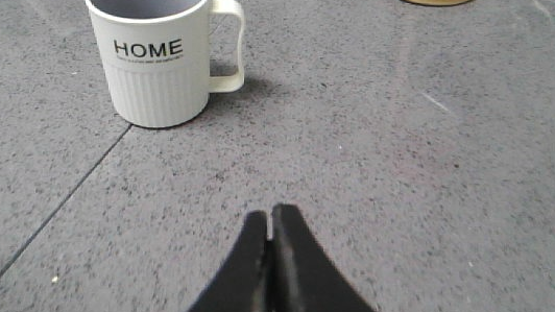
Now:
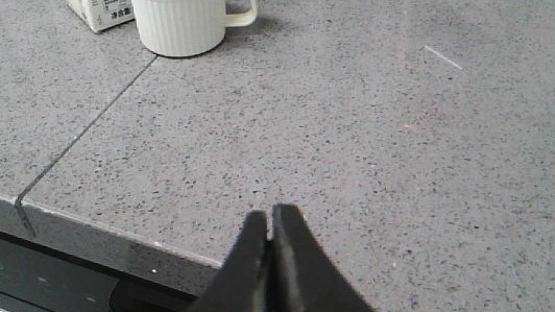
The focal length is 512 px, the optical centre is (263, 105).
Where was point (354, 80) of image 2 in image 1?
[350, 165]
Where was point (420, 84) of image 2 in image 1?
[424, 171]
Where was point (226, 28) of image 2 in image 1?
[210, 94]
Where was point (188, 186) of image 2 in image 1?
[158, 307]
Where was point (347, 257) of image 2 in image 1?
out of view
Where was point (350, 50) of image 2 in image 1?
[345, 124]
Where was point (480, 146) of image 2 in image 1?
[491, 259]
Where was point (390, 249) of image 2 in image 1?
out of view
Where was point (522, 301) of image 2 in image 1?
out of view
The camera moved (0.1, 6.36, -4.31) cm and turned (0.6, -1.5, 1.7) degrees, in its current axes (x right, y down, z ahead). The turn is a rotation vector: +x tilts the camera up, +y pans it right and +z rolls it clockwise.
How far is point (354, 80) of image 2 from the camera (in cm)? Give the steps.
Same point in image 1: (350, 165)
Lens distortion: small
With the camera's turn undone = (350, 165) rotated by (-0.6, 1.5, -1.7) degrees = (366, 168)
Disparity in y = 168 − 80 = 88 px
Pixels from centre = 168 − 105 = 63 px
Depth = (focal length × move down − pixels from centre × move ahead) / disparity = (512 × 6.36 − 63 × (-4.31)) / 88 = (3256.32 − (-271.53)) / 88 = 3527.85 / 88 = 40.1 cm
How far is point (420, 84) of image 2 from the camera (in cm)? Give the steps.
Same point in image 1: (424, 171)
Lens distortion: small
With the camera's turn undone = (424, 171) rotated by (-0.6, 1.5, -1.7) degrees = (441, 172)
Disparity in y = 172 − 84 = 88 px
Pixels from centre = 172 − 105 = 67 px
Depth = (focal length × move down − pixels from centre × move ahead) / disparity = (512 × 6.36 − 67 × (-4.31)) / 88 = (3256.32 − (-288.77)) / 88 = 3545.09 / 88 = 40.3 cm
